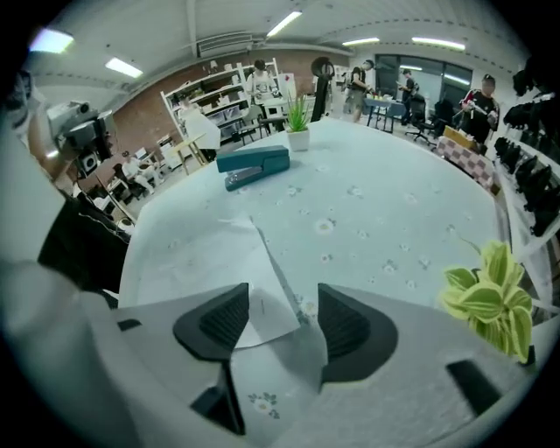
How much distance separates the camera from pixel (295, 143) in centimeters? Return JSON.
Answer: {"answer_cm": 27.2}
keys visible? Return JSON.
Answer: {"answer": false}
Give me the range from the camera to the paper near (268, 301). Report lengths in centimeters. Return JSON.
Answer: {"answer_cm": 10.9}
